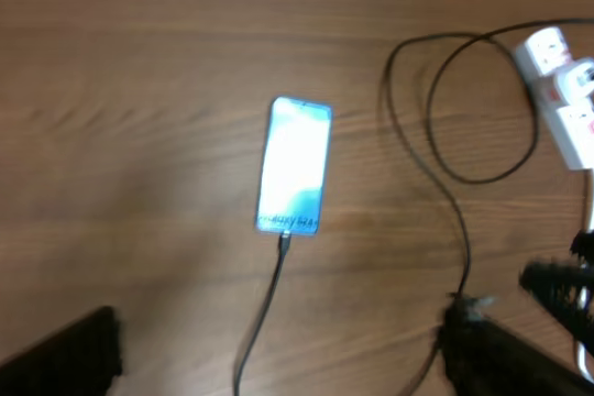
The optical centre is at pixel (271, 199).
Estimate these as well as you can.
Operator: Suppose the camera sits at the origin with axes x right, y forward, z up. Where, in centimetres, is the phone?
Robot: [2.7, 42.5, 2.5]
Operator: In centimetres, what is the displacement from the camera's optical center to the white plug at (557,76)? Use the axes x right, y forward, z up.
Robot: [37.4, 46.1, 16.0]
